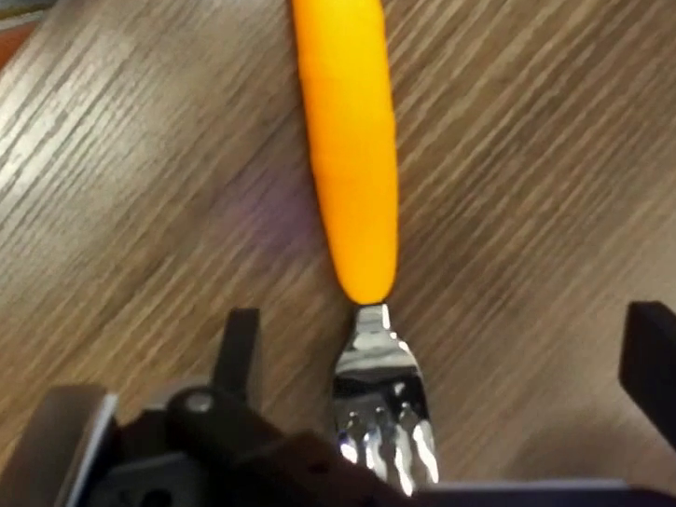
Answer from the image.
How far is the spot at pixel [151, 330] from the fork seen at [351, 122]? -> Close to 7.4 centimetres.
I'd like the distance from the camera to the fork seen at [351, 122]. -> 16.7 centimetres.
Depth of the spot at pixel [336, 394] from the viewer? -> Roughly 18.3 centimetres from the viewpoint.
